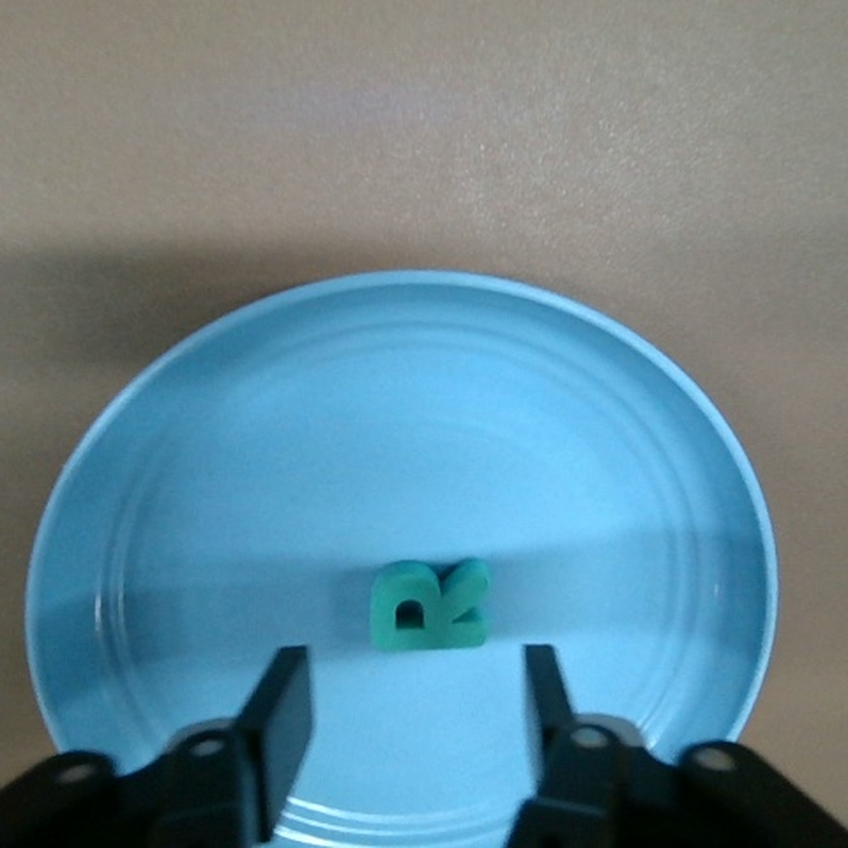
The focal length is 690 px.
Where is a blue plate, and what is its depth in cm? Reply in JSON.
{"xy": [354, 424], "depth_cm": 18.0}
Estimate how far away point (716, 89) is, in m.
0.17
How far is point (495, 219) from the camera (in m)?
0.18
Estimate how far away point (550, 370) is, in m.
0.18
